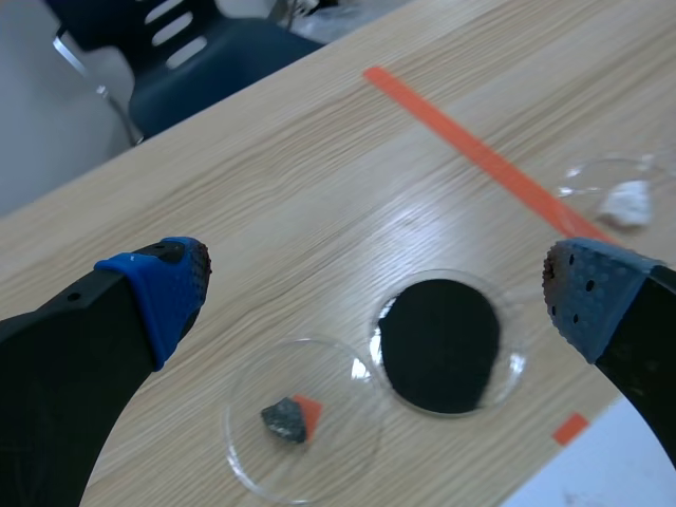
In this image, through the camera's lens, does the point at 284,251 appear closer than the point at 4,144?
Yes

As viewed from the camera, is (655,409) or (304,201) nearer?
(655,409)

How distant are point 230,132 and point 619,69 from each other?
1.142ft

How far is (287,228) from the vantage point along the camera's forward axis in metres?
0.32

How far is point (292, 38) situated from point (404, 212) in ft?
2.91

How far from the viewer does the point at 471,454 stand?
22.0 centimetres

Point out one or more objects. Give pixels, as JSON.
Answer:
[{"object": "clear round dish", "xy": [343, 450]}]

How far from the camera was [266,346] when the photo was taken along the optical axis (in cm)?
26.8

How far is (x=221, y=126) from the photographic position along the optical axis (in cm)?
39.0

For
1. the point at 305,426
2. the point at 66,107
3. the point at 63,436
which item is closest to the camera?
the point at 63,436

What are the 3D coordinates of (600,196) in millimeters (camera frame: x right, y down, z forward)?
(184, -46, 293)

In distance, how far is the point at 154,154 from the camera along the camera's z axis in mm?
382

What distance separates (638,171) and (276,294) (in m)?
0.28

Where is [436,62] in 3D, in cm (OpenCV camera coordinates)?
(9.1, -19.0, 39.6)

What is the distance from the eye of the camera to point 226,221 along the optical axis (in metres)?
0.33

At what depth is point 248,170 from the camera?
1.161 feet

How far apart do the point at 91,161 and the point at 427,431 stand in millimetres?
1217

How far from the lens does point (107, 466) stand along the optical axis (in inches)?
9.54
